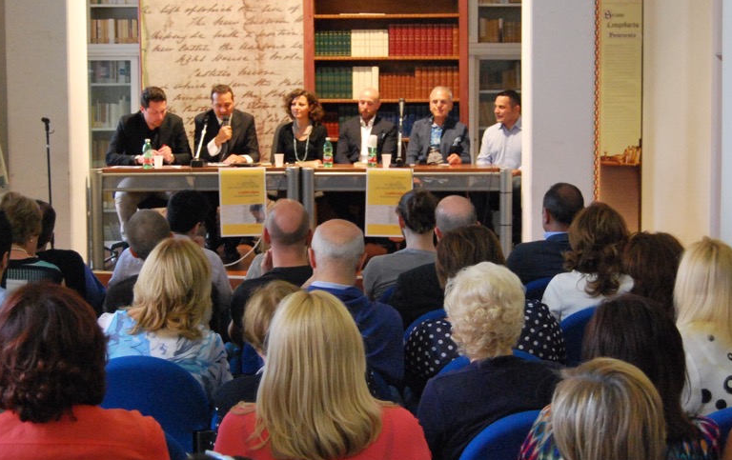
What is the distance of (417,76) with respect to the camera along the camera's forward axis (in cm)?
1083

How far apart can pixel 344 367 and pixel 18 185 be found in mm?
6602

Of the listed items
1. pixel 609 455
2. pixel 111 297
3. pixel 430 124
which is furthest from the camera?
pixel 430 124

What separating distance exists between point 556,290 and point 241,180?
150 inches

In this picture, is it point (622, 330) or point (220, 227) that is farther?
point (220, 227)

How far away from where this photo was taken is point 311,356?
2.36 m

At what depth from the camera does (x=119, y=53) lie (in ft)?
34.7

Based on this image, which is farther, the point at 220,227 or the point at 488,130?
the point at 488,130

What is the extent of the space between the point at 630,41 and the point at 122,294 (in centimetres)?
682

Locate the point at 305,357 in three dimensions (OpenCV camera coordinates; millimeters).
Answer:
(-124, 262, 2362)

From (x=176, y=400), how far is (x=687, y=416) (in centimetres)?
147

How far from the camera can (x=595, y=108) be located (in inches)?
369

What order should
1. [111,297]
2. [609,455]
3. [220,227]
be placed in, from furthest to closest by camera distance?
[220,227], [111,297], [609,455]

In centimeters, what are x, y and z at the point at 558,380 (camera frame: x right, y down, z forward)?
(49, 39, 296)

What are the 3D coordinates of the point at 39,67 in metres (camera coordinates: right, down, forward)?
(-2.41, -1.20, 8.51)

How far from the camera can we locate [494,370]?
2.97 meters

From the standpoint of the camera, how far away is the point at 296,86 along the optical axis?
420 inches

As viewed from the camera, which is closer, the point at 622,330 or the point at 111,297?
the point at 622,330

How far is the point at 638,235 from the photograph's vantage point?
4.10 m

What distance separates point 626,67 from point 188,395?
7539 millimetres

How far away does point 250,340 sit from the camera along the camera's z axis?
134 inches

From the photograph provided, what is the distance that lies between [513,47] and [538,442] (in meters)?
8.63

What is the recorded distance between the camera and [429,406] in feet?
9.75
